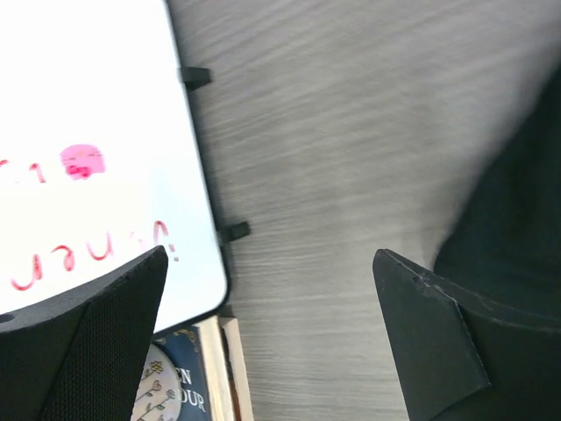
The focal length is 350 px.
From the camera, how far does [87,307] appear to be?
8.7cm

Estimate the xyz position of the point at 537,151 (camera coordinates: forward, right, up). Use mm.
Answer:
(206, 155, 37)

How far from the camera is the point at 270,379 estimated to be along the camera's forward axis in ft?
1.05

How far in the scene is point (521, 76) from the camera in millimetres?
213

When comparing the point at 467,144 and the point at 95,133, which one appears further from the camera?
the point at 95,133

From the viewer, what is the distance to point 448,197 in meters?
0.24

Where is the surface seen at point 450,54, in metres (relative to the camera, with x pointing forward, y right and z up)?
(0.229, 0.113, 0.106)

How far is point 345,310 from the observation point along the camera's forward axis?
28.0cm

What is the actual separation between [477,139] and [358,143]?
8.0cm

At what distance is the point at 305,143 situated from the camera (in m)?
0.28

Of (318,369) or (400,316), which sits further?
(318,369)

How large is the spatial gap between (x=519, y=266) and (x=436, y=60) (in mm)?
145

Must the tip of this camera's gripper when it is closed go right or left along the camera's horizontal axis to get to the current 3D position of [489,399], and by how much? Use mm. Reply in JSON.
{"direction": "right", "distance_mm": 48}

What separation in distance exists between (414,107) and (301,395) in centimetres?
25.8

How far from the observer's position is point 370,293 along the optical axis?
27.0 centimetres

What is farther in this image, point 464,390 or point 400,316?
point 400,316

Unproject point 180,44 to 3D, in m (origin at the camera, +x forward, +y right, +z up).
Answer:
(0.323, -0.096, 0.159)

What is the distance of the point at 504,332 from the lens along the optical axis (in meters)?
0.07

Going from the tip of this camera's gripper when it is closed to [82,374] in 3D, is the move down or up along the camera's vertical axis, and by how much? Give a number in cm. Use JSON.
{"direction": "down", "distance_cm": 2.2}

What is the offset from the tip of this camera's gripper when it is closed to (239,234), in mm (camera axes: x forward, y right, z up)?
(156, -33, -1)

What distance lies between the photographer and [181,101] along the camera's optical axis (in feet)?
0.98

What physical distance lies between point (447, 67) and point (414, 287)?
0.18 m

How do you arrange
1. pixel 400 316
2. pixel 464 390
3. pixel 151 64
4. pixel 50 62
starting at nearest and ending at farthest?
pixel 464 390
pixel 400 316
pixel 50 62
pixel 151 64

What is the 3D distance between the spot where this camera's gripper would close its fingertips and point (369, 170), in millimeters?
140

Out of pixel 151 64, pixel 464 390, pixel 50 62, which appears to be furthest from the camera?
pixel 151 64

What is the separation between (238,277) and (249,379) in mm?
101

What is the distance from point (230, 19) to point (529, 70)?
0.755 feet
